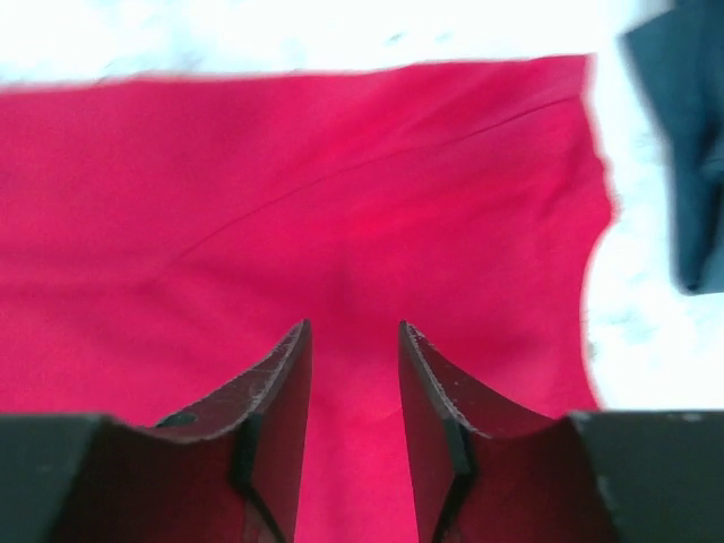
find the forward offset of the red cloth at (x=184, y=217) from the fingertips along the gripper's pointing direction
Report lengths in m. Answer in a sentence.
The remaining forward travel before the fingers are even with the red cloth at (x=184, y=217) is 0.077m.
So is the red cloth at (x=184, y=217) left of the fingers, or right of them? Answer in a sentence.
In this image, the red cloth at (x=184, y=217) sits on the gripper's left.
